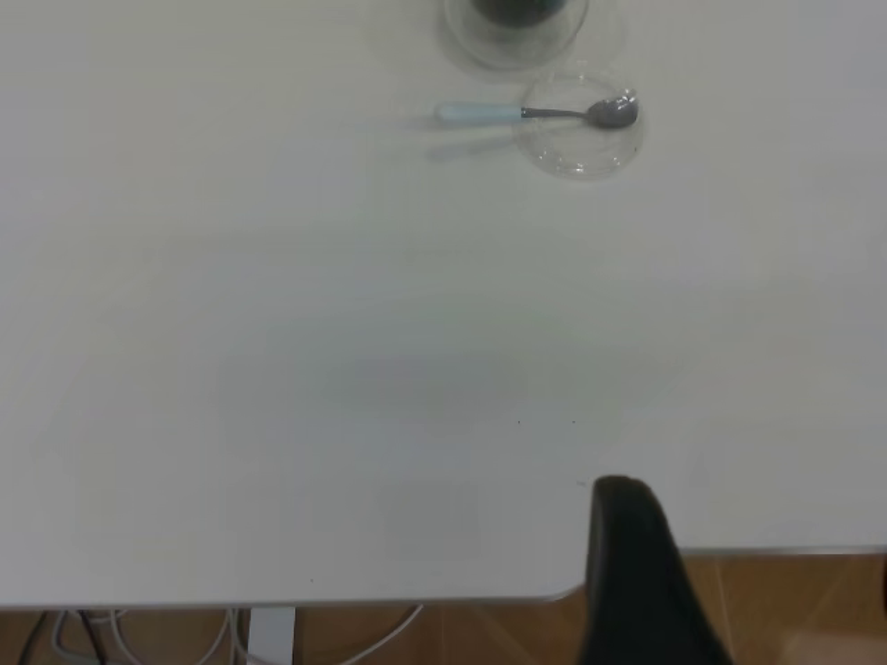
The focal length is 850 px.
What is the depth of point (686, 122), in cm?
58.3
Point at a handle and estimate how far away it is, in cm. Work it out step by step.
Location: (451, 114)
Edges: (435, 114), (521, 114)
Size in the image = 521 - 435 = 86 px
Actual size ≈ 5.9 cm
Depth = focal length · actual size / size in the image = 850 · 5.9 / 86 = 58.3 cm
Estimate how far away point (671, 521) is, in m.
0.460
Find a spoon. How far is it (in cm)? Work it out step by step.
Location: (611, 114)
Edges: (443, 122), (638, 108)
Size in the image = √((638 - 443)² + (122 - 108)²) = 196 px
Actual size ≈ 13.3 cm
Depth = focal length · actual size / size in the image = 850 · 13.3 / 196 = 57.7 cm
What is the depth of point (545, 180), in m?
0.559
